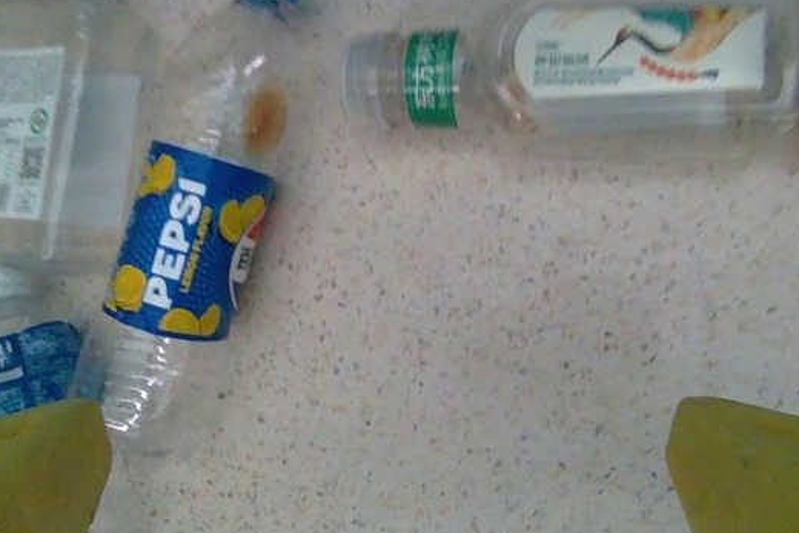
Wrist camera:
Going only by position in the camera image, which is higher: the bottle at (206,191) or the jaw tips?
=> the bottle at (206,191)
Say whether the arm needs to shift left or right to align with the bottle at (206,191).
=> left
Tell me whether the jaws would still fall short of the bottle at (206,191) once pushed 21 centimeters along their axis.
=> no
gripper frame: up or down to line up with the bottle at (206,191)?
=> down
